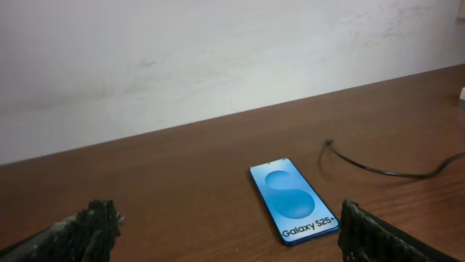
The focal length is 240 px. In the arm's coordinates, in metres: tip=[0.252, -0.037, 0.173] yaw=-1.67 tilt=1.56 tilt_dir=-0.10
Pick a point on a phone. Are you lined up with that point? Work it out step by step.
Phone: at (306, 220)
Spot straight below the gripper: below the picture
Gap right in the picture ≈ 0.067 m
Gap up in the picture ≈ 0.143 m
Picture right, in the arm's axes = (cos(yaw), sin(yaw)) = (cos(-1.67), sin(-1.67)) = (-0.099, -0.995)
Picture up, in the arm's axes = (-sin(yaw), cos(yaw)) = (0.995, -0.099)
Move = gap right * picture right + gap up * picture up = 0.067 * (-0.099, -0.995) + 0.143 * (0.995, -0.099) = (0.136, -0.081) m
New position = tip + move = (0.252, -0.037) + (0.136, -0.081) = (0.388, -0.118) m
Length of the move = sqrt(0.136^2 + (-0.081)^2) = 0.158 m
Lined up (within 0.02 m)? 0.158 >= 0.02, so no
